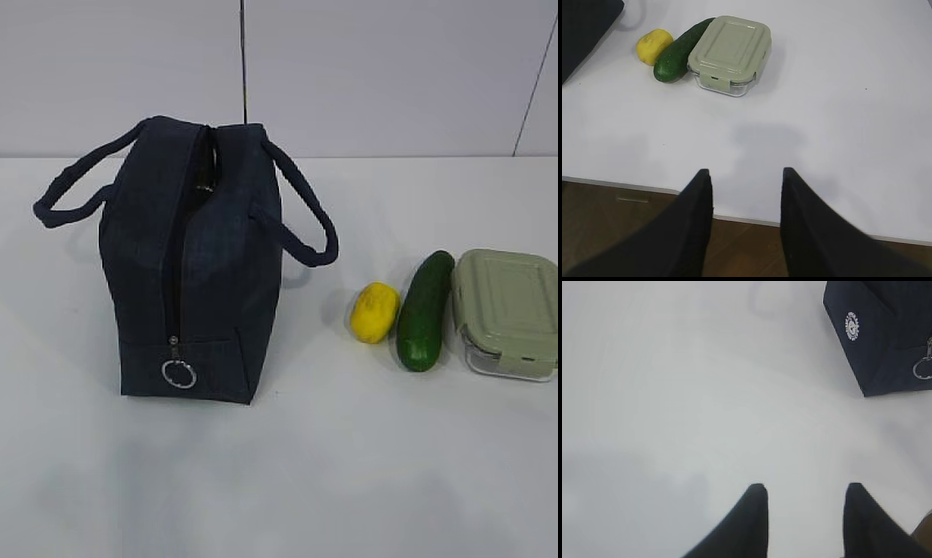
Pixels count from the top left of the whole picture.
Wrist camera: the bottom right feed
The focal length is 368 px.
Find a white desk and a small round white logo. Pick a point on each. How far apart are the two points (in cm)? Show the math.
White desk: pixel (695, 395), depth ≈ 41.6 cm
Small round white logo: pixel (851, 327), depth ≈ 41.2 cm
Gap in the image plane ≈ 19.1 cm
Depth gap = 41.6 - 41.2 = 0.4 cm
Total distance = √(gap in the image plane² + depth gap²) = √(19.1² + 0.4²) = 19.1 cm
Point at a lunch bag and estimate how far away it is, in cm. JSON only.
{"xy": [897, 312], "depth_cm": 34.5}
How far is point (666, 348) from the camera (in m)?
0.46
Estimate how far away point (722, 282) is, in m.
0.54
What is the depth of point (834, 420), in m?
0.40
